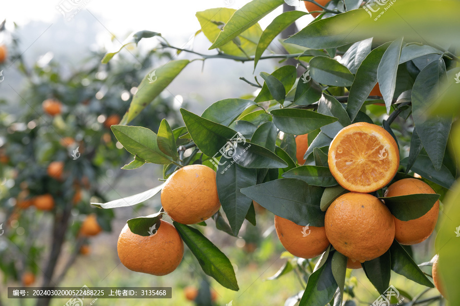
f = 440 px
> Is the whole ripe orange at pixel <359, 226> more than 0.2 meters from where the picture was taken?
Yes
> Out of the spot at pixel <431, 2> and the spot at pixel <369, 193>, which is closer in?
The spot at pixel <431, 2> is closest.
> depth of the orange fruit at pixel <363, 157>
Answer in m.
0.462 meters or so.
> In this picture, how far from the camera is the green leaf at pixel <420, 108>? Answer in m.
The green leaf at pixel <420, 108> sits about 0.420 meters away.
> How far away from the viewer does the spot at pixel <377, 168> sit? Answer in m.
Looks like 0.453 meters.
